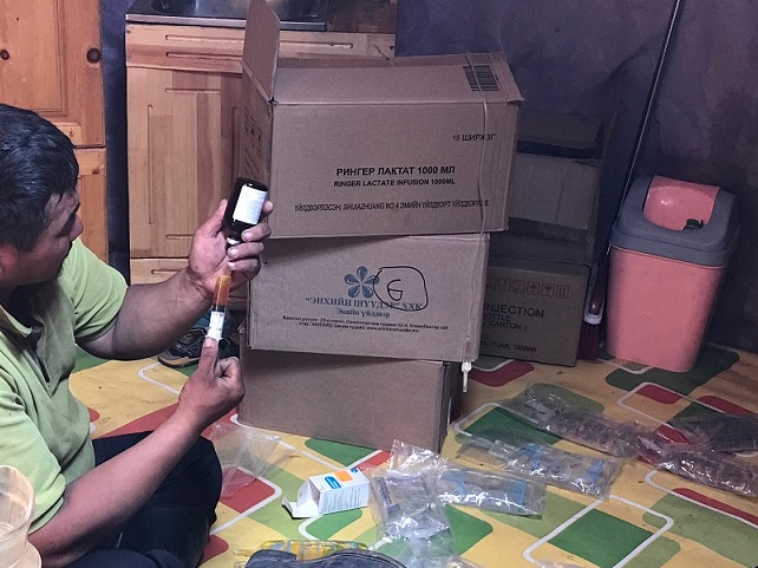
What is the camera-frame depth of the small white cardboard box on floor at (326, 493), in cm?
205.7
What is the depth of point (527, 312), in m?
2.727
